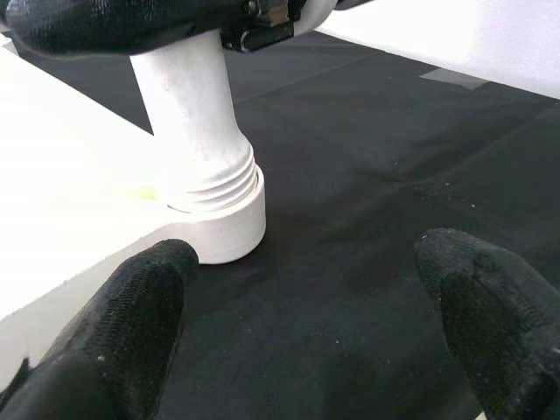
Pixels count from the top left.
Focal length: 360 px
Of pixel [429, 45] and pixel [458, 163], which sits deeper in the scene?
Pixel [429, 45].

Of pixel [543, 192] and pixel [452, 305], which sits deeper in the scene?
Pixel [543, 192].

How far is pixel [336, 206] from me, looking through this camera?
Roughly 11.2 inches.

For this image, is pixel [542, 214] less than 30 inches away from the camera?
Yes.

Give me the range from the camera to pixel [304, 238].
Roughly 10.2 inches.

